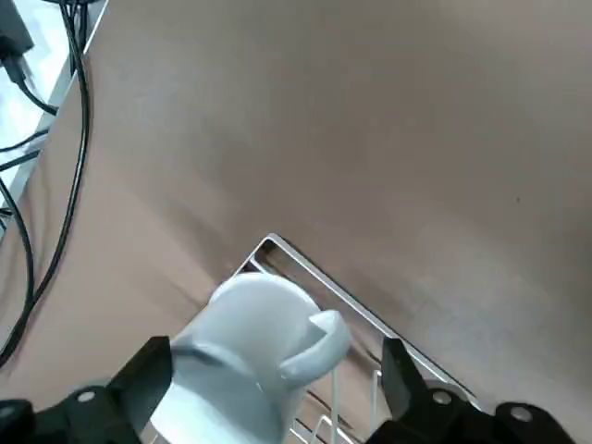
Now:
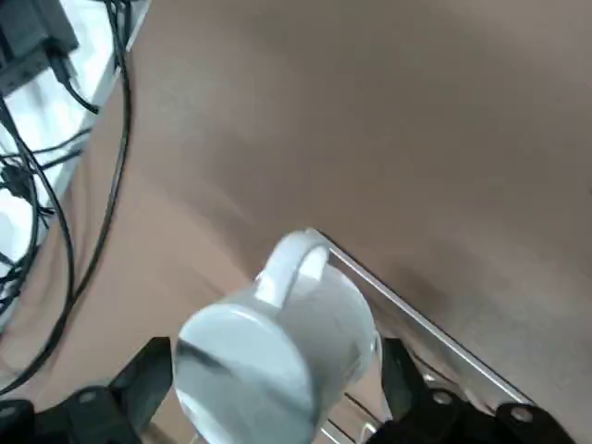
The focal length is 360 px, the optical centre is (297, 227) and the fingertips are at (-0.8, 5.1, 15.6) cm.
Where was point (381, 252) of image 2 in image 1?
[337, 254]
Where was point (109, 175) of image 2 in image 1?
[69, 175]
